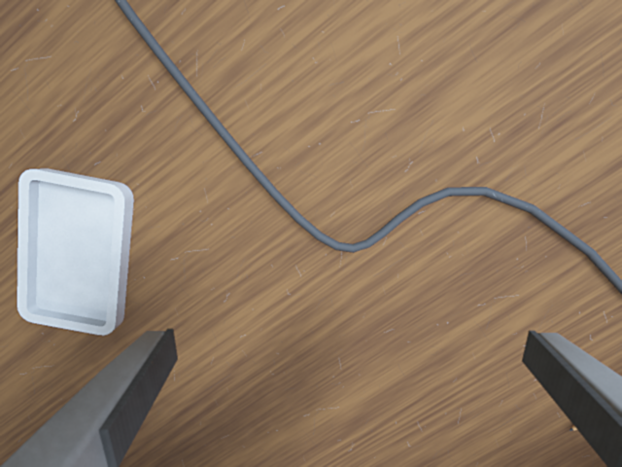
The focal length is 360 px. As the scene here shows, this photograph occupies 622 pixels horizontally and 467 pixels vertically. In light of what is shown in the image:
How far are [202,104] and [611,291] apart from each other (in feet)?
1.004

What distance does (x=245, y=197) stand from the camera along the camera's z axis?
0.245 metres

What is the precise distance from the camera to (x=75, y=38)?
226 millimetres

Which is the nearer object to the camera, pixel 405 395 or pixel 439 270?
pixel 439 270

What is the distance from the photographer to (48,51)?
22.8cm

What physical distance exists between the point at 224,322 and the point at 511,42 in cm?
26.4

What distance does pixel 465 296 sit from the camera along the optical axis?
256mm

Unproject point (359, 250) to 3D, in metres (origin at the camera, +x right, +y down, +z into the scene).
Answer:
(0.033, 0.012, 0.245)

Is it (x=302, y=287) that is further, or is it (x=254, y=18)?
(x=302, y=287)

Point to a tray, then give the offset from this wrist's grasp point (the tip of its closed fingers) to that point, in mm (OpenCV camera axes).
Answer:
[73, 250], offset (-178, -21, 145)

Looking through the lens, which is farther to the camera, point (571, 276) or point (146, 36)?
point (571, 276)

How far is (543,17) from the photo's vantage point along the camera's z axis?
0.217m

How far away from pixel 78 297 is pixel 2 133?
12.0cm

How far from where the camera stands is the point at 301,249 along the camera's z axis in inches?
9.89

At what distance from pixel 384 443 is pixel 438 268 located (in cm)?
14.8

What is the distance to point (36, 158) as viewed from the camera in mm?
242

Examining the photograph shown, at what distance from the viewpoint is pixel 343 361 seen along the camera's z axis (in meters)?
0.269

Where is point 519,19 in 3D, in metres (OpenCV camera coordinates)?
(0.126, -0.129, 0.217)
